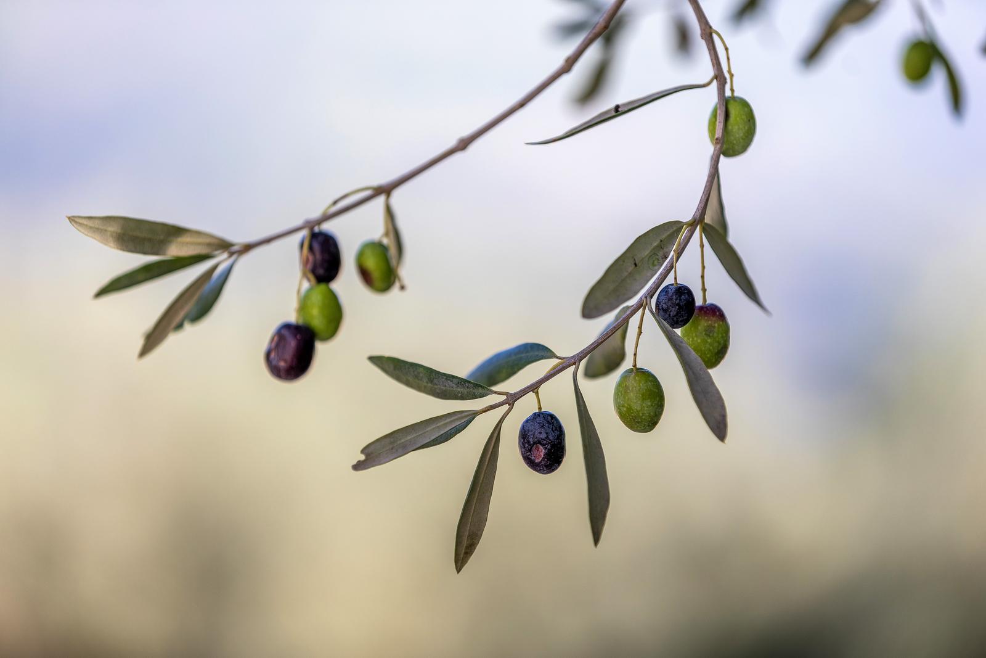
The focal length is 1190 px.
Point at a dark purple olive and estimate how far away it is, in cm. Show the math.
Pixel: (541, 442)
Edges: (540, 411), (545, 475)
Size in pixels = sqrt((545 - 540)^2 + (475 - 411)^2) = 64 px
Actual size ≈ 1.9 cm
Depth = focal length * actual size / size in pixels = 1190 * 1.9 / 64 = 35.3 cm
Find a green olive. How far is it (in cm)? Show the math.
Pixel: (708, 335)
Edges: (704, 304), (713, 367)
Size in pixels = sqrt((713 - 704)^2 + (367 - 304)^2) = 64 px
Actual size ≈ 1.9 cm
Depth = focal length * actual size / size in pixels = 1190 * 1.9 / 64 = 35.3 cm
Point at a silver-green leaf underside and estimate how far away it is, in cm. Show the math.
Pixel: (619, 111)
Edges: (527, 143), (707, 84)
Size in pixels = sqrt((707 - 527)^2 + (143 - 84)^2) = 189 px
Actual size ≈ 5.6 cm
Depth = focal length * actual size / size in pixels = 1190 * 5.6 / 189 = 35.3 cm
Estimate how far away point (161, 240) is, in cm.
40.8
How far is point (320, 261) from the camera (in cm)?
43.2
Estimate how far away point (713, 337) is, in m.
0.364
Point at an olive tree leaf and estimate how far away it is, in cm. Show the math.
Pixel: (591, 464)
Edges: (576, 365), (598, 544)
Size in pixels = sqrt((598 - 576)^2 + (544 - 365)^2) = 180 px
Actual size ≈ 5.1 cm
Depth = focal length * actual size / size in pixels = 1190 * 5.1 / 180 = 33.7 cm
